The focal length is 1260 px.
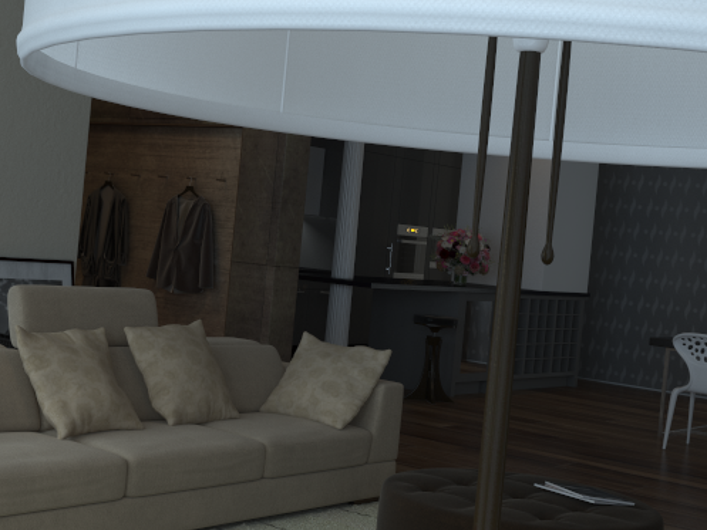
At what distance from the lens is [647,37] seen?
0.54 metres

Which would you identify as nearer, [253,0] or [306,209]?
[253,0]

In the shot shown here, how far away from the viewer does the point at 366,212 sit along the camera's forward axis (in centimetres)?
1334

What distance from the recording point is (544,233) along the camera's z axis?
1182 cm

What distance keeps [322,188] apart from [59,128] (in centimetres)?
645

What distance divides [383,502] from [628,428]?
18.1 feet

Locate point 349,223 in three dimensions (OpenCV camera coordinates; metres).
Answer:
(-0.04, -0.33, 10.06)

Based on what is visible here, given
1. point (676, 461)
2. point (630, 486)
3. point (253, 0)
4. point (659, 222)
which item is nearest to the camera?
point (253, 0)

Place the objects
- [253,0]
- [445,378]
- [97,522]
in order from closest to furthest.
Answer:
[253,0] < [97,522] < [445,378]

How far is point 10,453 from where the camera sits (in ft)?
14.6

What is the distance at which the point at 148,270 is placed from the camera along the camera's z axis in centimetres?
943

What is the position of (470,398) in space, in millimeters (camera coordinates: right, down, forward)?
(983, 1131, 10787)

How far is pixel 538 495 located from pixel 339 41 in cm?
388

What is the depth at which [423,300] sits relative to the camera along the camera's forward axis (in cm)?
1097

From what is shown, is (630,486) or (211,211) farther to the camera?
(211,211)

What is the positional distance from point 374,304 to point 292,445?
5.84m

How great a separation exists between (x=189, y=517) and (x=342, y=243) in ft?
17.2

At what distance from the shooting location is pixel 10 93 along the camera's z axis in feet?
22.3

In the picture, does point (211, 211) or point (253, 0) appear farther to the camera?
point (211, 211)

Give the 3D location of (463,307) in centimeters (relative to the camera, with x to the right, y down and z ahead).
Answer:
(93, 36, 1081)

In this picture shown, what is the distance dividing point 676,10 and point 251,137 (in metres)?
8.41

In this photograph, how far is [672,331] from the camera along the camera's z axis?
1297 cm

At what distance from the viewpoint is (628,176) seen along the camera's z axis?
524 inches
